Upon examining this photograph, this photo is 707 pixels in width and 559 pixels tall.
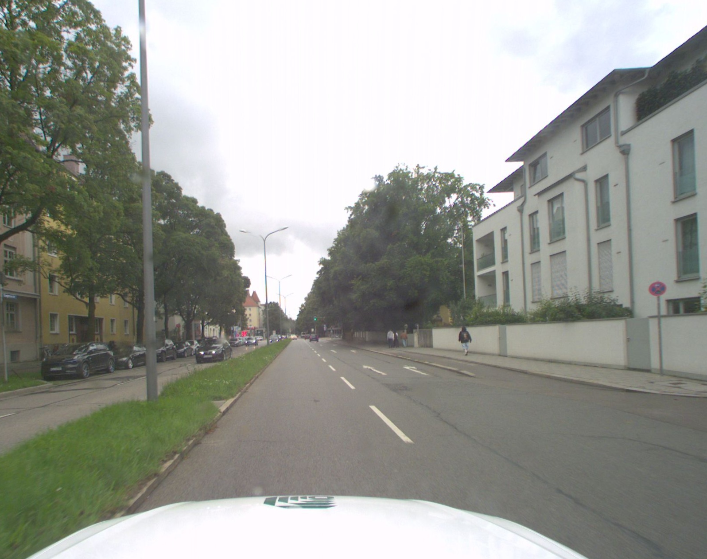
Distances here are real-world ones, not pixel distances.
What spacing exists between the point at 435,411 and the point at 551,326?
12.5m

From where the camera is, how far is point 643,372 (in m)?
14.1

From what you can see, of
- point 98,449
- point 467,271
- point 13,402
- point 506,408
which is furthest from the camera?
point 467,271

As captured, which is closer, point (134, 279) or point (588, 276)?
point (588, 276)

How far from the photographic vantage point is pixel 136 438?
4624mm

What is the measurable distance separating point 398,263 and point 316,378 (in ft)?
91.9

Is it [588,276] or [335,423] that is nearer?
[335,423]

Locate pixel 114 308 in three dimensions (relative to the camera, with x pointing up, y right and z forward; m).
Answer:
(-2.89, -25.56, 42.77)

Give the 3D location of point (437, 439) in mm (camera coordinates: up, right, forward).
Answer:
(-2249, 1155, 6082)

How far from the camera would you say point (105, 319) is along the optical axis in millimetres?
40244

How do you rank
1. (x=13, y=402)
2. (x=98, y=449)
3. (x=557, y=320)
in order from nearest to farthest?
(x=98, y=449) < (x=13, y=402) < (x=557, y=320)

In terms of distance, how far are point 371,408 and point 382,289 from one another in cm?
3393

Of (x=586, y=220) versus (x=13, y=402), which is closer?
(x=13, y=402)

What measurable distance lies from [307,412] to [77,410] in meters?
5.23

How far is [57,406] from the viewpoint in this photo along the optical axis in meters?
9.51

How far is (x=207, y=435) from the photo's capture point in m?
6.06

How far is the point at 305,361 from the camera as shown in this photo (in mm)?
23797

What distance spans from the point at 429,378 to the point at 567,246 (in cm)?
1271

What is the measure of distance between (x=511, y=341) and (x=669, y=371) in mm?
8890

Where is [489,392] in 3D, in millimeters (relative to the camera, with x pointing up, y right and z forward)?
(-2821, 3311, 11041)

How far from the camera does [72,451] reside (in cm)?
375

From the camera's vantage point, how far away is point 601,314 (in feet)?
55.7

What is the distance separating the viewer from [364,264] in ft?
141
